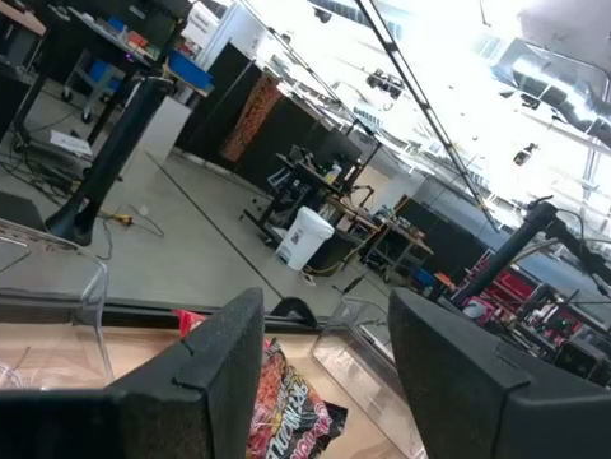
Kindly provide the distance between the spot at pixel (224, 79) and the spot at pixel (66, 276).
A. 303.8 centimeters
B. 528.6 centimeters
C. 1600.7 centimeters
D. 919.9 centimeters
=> B
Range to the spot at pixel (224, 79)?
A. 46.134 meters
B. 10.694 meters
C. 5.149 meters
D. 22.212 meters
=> C
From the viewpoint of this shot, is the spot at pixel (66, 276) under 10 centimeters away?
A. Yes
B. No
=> B
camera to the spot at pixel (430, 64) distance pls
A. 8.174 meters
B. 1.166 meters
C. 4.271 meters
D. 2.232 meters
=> C
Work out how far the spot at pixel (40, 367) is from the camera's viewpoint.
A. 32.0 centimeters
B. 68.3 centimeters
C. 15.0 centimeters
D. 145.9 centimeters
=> A
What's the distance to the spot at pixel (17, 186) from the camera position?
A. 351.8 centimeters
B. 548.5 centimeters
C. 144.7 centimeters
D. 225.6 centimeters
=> D
